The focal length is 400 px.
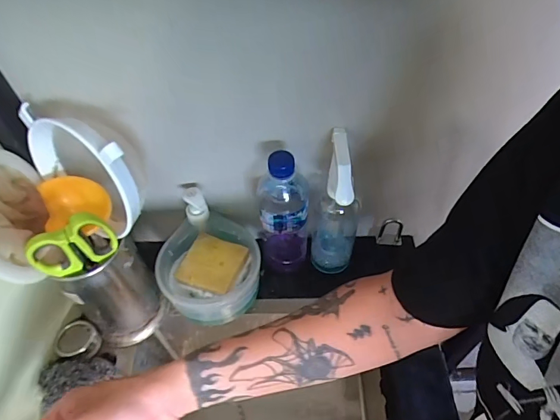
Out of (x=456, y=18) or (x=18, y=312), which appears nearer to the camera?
(x=456, y=18)

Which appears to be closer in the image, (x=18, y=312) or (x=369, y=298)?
(x=369, y=298)

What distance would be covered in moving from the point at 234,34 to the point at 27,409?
0.47 meters

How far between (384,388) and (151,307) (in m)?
0.34

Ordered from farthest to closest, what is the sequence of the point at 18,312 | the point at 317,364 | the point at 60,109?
1. the point at 18,312
2. the point at 60,109
3. the point at 317,364

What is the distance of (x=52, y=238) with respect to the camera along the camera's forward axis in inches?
15.86

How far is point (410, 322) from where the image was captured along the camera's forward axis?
15.12 inches

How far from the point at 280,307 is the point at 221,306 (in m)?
0.10

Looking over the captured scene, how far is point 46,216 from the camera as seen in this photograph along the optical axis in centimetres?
43.5

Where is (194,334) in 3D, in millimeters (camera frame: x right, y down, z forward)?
(-140, 204, 662)

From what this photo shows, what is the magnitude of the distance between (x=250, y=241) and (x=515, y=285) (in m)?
0.38

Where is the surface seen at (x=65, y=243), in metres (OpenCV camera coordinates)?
(-0.214, 0.033, 0.408)

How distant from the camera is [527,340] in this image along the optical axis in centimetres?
27.0

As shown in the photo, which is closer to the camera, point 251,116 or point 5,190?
point 5,190

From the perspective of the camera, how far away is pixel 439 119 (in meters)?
0.49

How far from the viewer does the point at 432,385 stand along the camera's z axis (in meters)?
0.53

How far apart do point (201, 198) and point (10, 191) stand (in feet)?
0.68

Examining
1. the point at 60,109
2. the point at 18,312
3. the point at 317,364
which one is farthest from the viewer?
the point at 18,312

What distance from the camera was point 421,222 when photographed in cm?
63.4

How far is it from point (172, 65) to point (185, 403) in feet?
1.05

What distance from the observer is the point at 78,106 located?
1.451 ft

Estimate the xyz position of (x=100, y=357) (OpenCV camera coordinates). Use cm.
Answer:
(-24.4, 20.1, 55.5)

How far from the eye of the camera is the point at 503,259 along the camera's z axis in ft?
1.04
